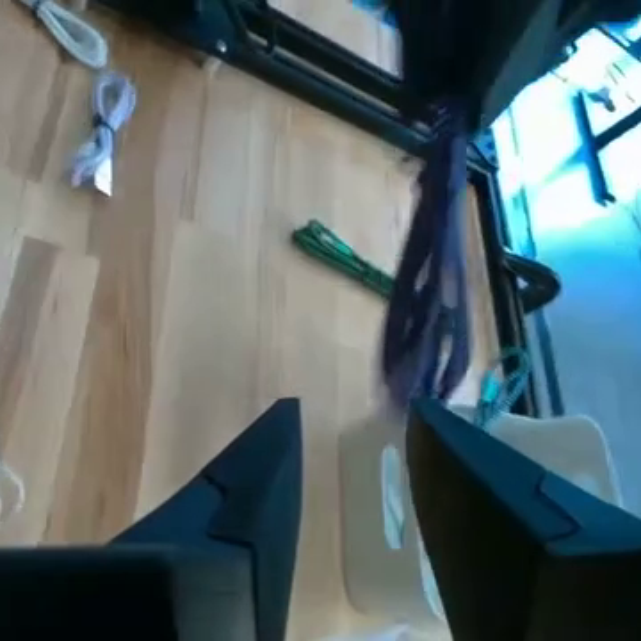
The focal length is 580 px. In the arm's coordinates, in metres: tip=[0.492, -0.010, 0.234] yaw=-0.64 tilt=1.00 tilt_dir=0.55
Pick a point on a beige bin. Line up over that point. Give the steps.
Beige bin: at (392, 590)
Going straight down, the gripper lands at: (90, 566)
Error right in the picture ~ 0.156 m
Error up in the picture ~ -0.006 m
Picture right, in the arm's axes = (cos(yaw), sin(yaw)) = (cos(-0.64), sin(-0.64)) = (0.802, -0.597)
Picture up, in the arm's axes = (-sin(yaw), cos(yaw)) = (0.597, 0.802)
Move = error right * picture right + error up * picture up = 0.156 * (0.802, -0.597) + (-0.006) * (0.597, 0.802) = (0.122, -0.098) m
Target = tip + move = (0.492, -0.010) + (0.122, -0.098) = (0.614, -0.108) m
Length of the move = sqrt(0.122**2 + (-0.098)**2) = 0.156 m
Lined up to begin with (within 0.02 m)? 0.156 >= 0.02, so no
